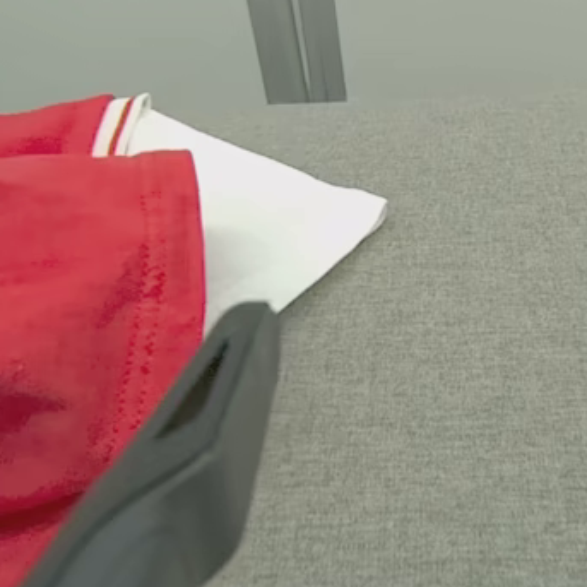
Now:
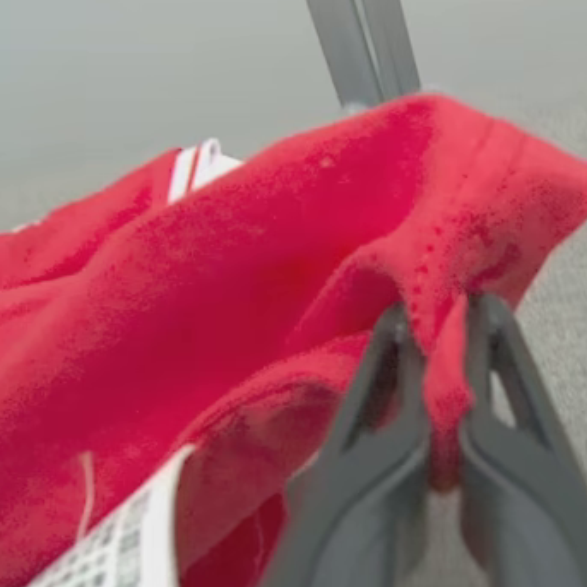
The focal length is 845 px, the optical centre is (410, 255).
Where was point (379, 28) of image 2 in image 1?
[313, 38]
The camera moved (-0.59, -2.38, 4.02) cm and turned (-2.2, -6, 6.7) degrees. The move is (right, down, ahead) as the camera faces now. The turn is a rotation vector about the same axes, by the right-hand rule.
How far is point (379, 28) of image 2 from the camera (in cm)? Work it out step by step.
Same point in image 1: (313, 38)
Lens distortion: small
Without the rotation = (313, 38) rotated by (2.2, 6, -6.7) degrees = (375, 13)
Parallax in y = 13 - 28 = -15 px
Pixels from centre = 13 - 255 = -242 px
Depth = (focal length * move down - pixels from centre * move ahead) / parallax = (845 * (-2.38) - (-242) * 4.02) / (-15) = (-2011.1 - (-972.84)) / (-15) = -1038.26 / (-15) = 69.2 cm
